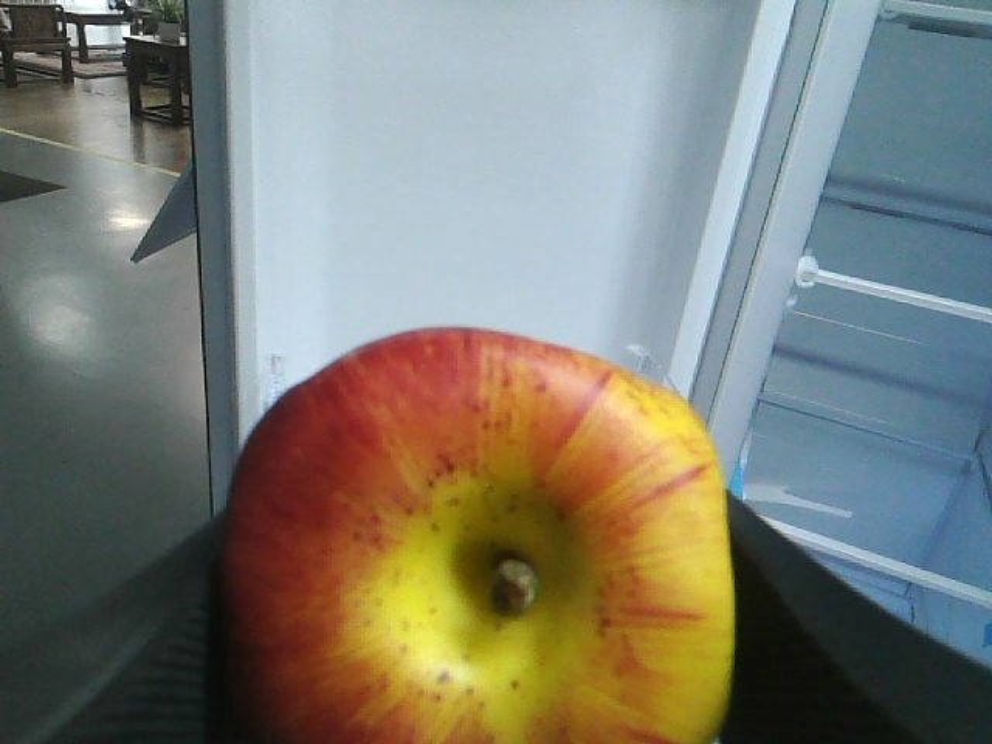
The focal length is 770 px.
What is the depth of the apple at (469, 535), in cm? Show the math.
Physical size ≈ 6.0 cm
Opposite edges: (222, 535), (729, 535)
Apparent size = 729 - 222 = 507 px
Depth = focal length * physical size / apparent size = 770 * 6.0 / 507 = 9.1 cm
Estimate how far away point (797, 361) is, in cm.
101.6
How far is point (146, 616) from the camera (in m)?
0.08
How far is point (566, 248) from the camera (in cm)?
52.2
